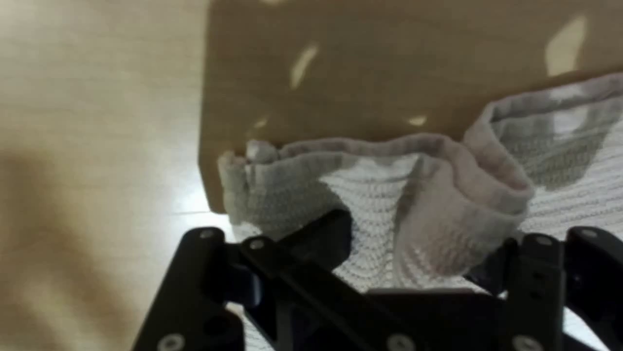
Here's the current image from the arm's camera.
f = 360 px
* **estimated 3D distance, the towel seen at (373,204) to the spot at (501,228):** 46 mm
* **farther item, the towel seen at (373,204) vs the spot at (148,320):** the towel seen at (373,204)
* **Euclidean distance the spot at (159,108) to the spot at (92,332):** 136 mm
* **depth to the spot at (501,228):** 125 mm
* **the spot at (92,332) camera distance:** 185 mm
